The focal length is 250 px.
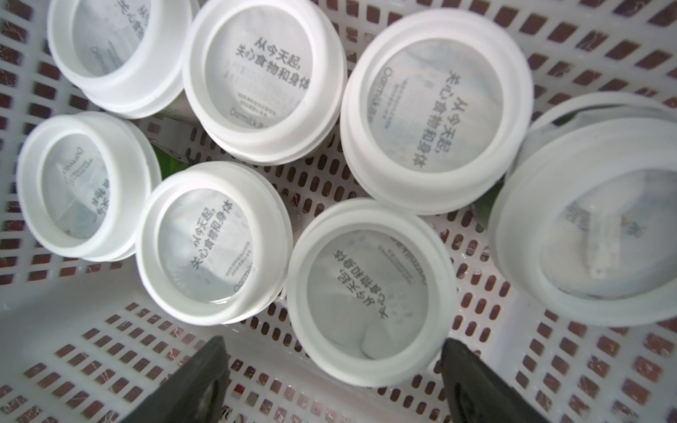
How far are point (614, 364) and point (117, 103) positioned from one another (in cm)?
25.9

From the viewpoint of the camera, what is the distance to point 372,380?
0.338 feet

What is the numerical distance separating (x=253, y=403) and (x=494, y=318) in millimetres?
167

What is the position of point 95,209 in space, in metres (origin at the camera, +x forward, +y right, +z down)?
(0.127, -0.127, -0.001)

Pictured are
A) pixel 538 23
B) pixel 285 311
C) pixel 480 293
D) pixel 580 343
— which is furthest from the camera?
pixel 285 311

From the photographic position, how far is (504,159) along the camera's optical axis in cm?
9.0

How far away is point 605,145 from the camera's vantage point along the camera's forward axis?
0.268 ft

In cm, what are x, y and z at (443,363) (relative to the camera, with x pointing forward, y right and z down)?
(9.8, 4.0, 5.4)

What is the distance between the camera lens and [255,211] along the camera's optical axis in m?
0.105

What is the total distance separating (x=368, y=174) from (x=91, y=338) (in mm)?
207

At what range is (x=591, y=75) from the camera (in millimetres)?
104

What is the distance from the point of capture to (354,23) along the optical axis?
12.3 cm

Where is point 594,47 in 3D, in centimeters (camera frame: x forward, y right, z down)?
(9.5, 9.5, -5.7)

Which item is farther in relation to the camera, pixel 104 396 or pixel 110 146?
pixel 104 396

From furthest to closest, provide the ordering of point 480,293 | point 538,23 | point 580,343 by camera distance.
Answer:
point 480,293 → point 580,343 → point 538,23

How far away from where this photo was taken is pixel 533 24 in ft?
0.313

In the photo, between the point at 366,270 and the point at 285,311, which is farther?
the point at 285,311

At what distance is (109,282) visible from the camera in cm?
18.7

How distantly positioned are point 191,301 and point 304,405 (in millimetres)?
114

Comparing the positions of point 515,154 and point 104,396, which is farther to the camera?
point 104,396

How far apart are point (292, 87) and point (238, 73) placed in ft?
0.085

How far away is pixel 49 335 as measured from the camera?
5.94 inches

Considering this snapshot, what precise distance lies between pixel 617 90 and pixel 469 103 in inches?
2.52
